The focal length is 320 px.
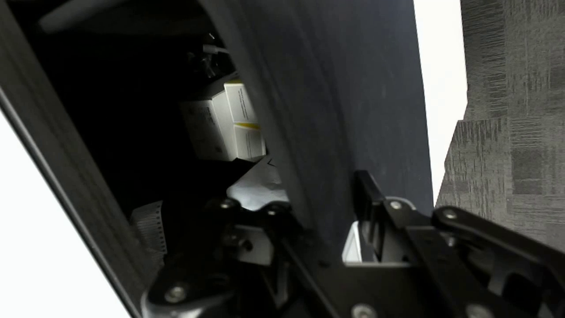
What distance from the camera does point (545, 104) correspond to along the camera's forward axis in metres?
1.114

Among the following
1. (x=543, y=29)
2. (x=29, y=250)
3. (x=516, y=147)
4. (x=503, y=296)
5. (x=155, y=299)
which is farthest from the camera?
(x=516, y=147)

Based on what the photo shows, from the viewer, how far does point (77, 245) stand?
5.33 inches

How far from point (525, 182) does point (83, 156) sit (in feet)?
4.975

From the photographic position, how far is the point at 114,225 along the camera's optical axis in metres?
0.141

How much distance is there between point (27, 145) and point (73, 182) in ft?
0.065

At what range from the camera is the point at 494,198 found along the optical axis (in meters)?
1.346

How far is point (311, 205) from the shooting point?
12.8 centimetres

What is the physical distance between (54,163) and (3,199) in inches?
0.87

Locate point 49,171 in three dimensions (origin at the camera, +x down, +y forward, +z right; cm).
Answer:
(0.4, 12.2, -8.9)

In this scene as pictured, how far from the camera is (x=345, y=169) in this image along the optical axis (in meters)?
0.169

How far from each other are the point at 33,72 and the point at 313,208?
0.379 feet

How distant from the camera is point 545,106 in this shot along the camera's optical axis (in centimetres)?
111.7

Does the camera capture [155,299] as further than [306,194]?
No

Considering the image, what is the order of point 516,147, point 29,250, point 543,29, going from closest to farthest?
point 29,250 < point 543,29 < point 516,147

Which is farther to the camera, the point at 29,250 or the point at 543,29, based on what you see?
the point at 543,29

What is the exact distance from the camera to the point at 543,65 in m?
1.070

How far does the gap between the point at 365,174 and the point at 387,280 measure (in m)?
0.080

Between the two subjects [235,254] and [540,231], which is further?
[540,231]

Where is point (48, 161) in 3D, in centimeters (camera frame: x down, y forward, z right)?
(0.1, 12.2, -8.9)

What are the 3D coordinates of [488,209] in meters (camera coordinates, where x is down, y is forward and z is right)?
(0.207, 1.378, 0.866)

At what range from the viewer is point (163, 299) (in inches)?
3.15

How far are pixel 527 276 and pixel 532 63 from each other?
1.291m
